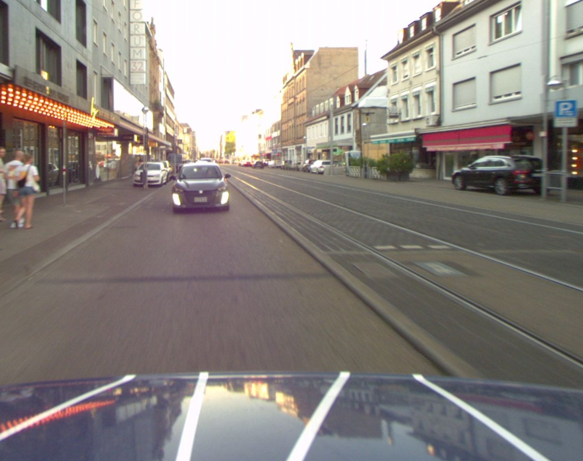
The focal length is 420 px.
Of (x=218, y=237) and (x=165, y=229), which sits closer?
(x=218, y=237)

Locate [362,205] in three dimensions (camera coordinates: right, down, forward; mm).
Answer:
(2160, -903, 14542)

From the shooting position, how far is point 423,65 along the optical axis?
32486mm

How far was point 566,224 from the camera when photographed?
39.7 ft

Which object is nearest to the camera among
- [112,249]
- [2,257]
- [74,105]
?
[2,257]

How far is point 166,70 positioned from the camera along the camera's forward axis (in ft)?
218

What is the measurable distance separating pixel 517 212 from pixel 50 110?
15511mm

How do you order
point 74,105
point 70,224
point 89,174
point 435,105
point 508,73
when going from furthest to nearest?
1. point 435,105
2. point 508,73
3. point 89,174
4. point 74,105
5. point 70,224

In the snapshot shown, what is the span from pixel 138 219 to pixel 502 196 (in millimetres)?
15188

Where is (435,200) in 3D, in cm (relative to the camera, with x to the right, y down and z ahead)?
(528, -128, 1758)

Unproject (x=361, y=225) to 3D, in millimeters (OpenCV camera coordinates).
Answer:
(1500, -187, 10428)

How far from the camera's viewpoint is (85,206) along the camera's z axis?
45.5ft

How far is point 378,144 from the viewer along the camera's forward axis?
41333 mm

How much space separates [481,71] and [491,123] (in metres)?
4.91

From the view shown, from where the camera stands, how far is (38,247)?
24.4ft

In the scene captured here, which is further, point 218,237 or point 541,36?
point 541,36

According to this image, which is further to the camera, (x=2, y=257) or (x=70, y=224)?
(x=70, y=224)

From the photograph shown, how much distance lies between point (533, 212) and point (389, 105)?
86.7 ft

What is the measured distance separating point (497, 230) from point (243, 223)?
5588 mm

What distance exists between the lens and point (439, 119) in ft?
102

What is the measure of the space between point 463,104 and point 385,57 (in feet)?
37.5

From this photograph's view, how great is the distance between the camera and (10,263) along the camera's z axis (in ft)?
20.6

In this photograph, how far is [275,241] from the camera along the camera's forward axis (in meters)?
8.53
